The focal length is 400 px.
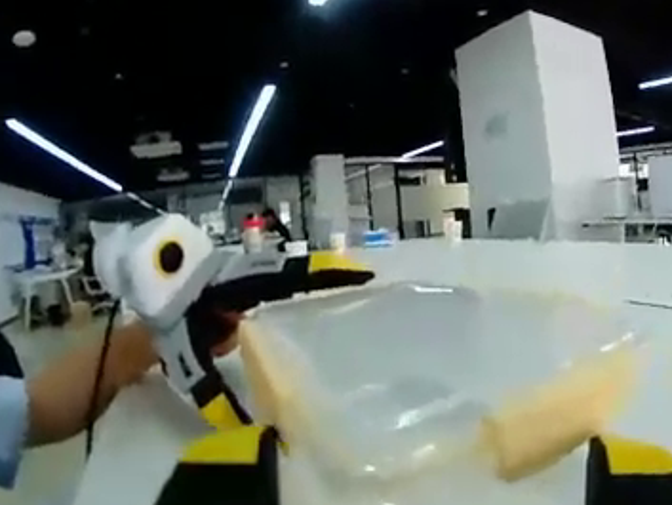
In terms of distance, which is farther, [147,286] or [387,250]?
[387,250]

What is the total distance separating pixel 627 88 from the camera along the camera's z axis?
12.581 feet

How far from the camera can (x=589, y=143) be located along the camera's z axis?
272.3 cm

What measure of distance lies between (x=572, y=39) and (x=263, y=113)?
384.4 centimetres

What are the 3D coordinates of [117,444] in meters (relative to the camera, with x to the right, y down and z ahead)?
(-0.168, 0.132, 0.234)

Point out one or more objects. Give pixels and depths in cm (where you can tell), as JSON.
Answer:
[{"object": "clear plastic storage box", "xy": [421, 364]}, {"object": "tan latch", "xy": [554, 412], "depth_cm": 8.7}, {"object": "white pillar", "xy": [535, 126], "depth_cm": 267.8}]

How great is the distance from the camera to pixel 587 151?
2.710 metres

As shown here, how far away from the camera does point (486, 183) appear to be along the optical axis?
10.553 ft

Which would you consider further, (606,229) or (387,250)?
(606,229)

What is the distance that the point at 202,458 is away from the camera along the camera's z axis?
90mm

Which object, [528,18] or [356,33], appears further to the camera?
[356,33]

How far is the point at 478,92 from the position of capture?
3205 millimetres

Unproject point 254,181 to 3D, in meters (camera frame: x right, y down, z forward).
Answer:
(-1.291, -1.069, 6.051)

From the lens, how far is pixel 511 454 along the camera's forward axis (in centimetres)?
8.5

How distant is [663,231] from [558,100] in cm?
135.3

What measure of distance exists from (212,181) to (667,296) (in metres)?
6.457

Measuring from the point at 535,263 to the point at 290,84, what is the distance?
4273 millimetres

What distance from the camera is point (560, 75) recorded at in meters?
2.653
